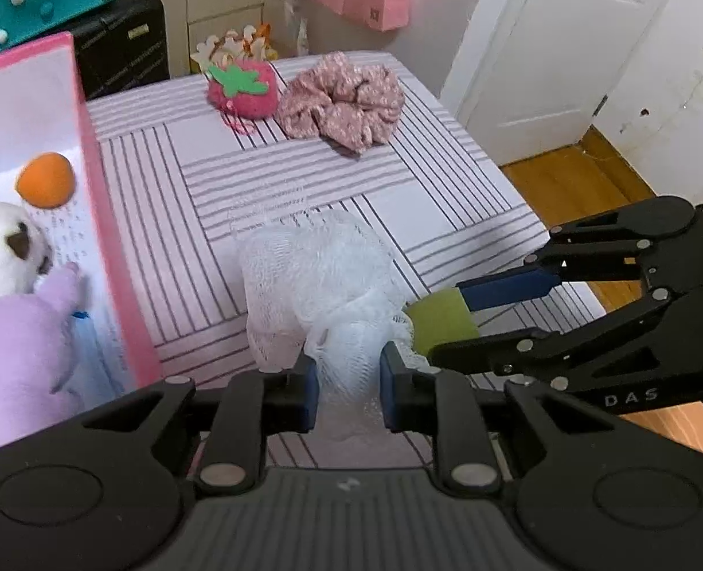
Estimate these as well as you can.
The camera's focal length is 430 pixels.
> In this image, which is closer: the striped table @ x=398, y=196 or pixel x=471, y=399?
pixel x=471, y=399
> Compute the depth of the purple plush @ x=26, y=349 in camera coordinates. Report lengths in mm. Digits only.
169
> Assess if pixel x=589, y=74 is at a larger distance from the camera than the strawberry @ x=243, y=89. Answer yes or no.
Yes.
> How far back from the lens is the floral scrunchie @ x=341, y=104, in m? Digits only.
0.338
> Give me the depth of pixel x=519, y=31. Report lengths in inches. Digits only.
30.9
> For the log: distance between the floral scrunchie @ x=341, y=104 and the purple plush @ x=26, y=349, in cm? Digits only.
29.7
